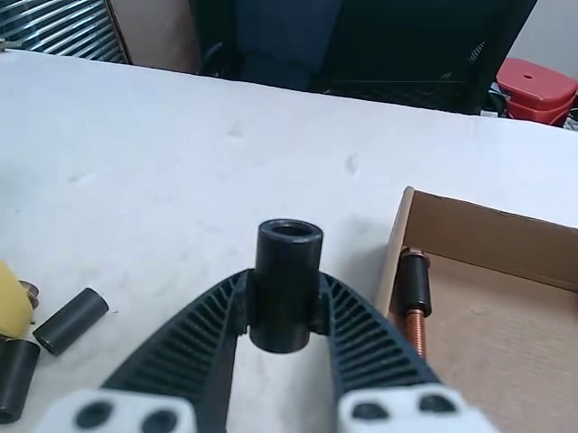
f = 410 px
the held sleeve long side	1.7 inches
est. distance the held sleeve @ [289, 266] to the box @ [470, 216]	6.7 inches
the held sleeve measured width	0.9 inches
